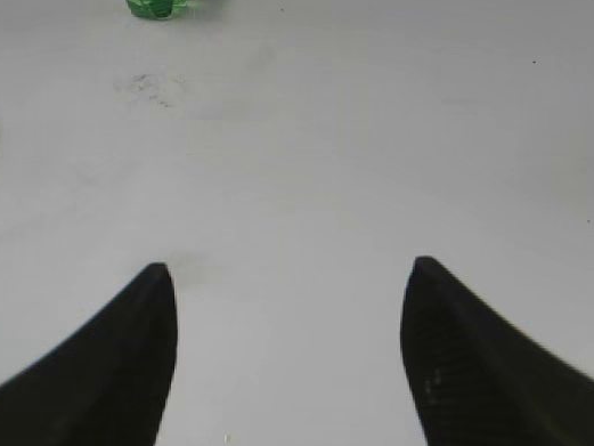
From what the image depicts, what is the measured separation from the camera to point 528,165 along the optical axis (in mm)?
426

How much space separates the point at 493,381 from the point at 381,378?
26.8cm

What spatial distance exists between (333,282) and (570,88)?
279 millimetres

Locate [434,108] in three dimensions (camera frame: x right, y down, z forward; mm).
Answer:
(115, -95, 461)

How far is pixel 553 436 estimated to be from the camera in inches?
2.53

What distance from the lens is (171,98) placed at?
0.468 m

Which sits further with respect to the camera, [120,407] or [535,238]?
[535,238]

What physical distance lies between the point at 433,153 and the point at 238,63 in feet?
0.628

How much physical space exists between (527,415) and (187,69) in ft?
1.531

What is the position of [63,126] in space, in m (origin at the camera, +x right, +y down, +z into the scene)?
(-0.188, -0.078, 0.450)

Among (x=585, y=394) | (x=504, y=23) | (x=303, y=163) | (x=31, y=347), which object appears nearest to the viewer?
(x=585, y=394)

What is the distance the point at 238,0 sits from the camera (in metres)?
0.547

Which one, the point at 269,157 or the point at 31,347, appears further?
the point at 269,157

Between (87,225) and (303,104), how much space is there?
196mm

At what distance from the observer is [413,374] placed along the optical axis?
0.382 feet

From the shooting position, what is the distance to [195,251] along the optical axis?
0.383 meters

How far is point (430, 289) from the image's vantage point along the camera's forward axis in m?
0.105

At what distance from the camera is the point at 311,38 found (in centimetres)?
51.5

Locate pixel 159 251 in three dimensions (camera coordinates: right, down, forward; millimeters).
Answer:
(-94, 19, 384)

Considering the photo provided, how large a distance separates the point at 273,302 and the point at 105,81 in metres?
0.258

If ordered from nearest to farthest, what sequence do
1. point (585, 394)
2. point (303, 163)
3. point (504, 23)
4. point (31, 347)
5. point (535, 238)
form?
point (585, 394), point (31, 347), point (535, 238), point (303, 163), point (504, 23)

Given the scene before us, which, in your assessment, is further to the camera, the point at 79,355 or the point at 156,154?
the point at 156,154

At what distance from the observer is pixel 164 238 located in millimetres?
389
